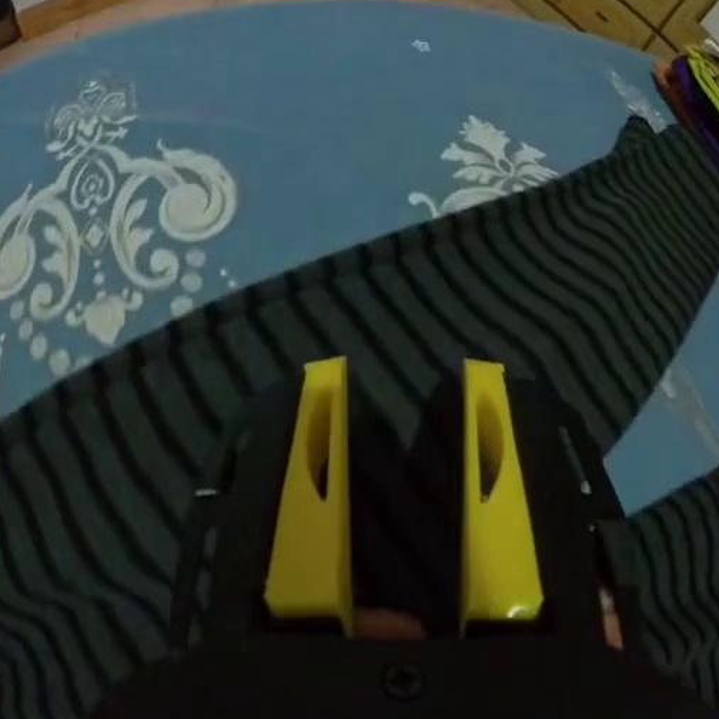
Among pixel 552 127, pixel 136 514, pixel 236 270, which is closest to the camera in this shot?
pixel 136 514

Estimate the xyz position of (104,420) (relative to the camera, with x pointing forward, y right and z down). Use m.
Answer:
(0.237, -0.170, 0.038)

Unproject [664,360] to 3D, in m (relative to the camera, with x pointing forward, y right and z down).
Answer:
(0.336, 0.310, -0.003)

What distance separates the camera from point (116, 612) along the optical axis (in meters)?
0.203

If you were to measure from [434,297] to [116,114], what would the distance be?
0.383 metres

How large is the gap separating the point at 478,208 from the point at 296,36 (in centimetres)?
33.5

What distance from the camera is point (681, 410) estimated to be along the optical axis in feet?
1.103

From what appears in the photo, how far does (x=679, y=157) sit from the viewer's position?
17.56 inches

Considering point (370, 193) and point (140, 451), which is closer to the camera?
point (140, 451)

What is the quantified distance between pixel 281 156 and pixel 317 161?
1.34 inches

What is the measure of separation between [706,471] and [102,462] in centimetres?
55.4

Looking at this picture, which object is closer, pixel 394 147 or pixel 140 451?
pixel 140 451

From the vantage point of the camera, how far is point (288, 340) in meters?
0.279

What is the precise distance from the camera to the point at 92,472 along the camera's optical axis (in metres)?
0.224

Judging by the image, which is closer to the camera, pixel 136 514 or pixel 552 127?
pixel 136 514

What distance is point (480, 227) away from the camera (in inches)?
13.41

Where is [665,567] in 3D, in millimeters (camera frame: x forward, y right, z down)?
(266, 276, 189)

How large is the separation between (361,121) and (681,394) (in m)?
0.446

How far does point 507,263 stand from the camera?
33.2 cm

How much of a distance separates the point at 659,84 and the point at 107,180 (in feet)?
3.203

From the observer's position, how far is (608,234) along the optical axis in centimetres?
36.6

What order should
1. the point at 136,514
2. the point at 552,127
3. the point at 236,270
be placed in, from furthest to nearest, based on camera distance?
1. the point at 552,127
2. the point at 236,270
3. the point at 136,514

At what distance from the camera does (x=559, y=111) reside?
0.449m
